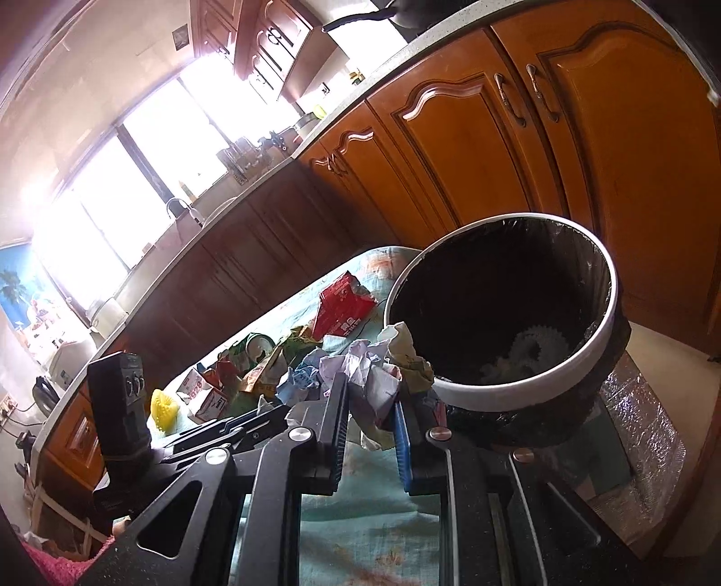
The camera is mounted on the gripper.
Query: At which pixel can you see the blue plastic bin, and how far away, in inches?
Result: This image doesn't seem to have a blue plastic bin in it.
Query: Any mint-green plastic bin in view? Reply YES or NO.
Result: NO
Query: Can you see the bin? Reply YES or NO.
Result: YES
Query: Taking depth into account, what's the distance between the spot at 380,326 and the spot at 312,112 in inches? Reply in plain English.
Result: About 63.8 inches apart.
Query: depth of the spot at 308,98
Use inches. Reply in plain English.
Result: About 65.8 inches.
